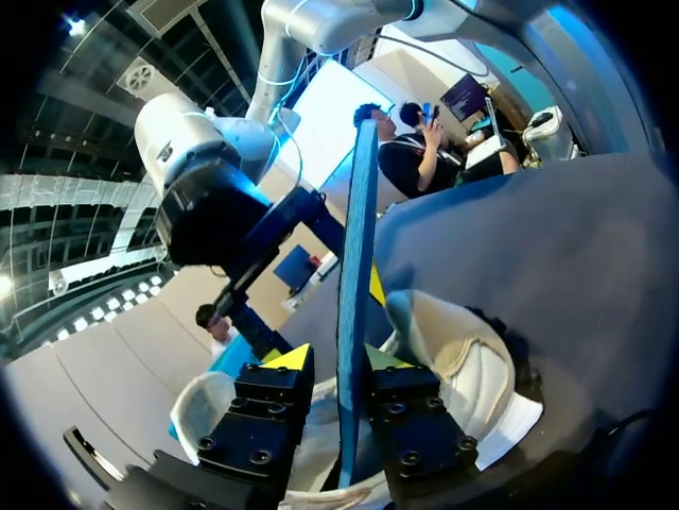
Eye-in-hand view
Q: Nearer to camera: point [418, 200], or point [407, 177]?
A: Point [418, 200]
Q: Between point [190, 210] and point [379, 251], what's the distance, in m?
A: ~0.576 metres
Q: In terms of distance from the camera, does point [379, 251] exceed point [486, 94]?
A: No
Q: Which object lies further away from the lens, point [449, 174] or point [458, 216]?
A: Point [449, 174]
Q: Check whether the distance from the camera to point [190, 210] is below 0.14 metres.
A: Yes
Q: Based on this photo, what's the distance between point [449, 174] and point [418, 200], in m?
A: ~0.633 metres
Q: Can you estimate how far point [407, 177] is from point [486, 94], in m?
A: ~1.578 metres
